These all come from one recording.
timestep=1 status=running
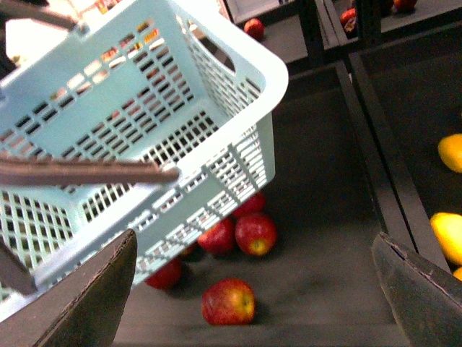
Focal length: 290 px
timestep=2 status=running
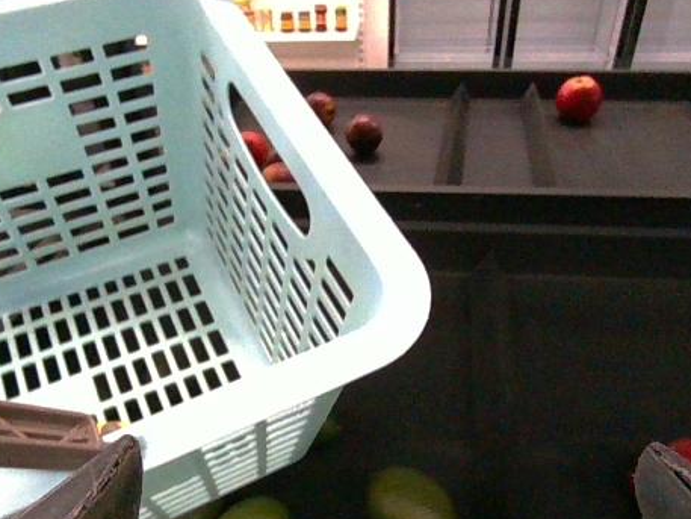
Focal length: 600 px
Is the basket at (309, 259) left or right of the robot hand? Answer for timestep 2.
left
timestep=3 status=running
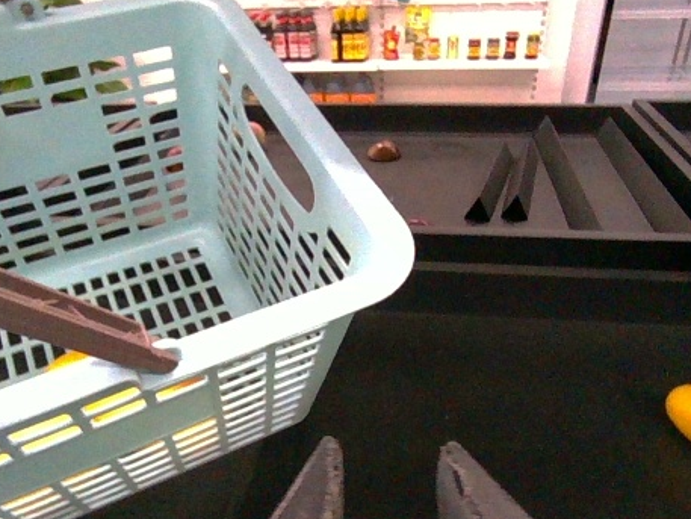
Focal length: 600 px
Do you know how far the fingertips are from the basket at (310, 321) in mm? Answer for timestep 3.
149
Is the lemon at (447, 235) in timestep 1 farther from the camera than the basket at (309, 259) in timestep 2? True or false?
true
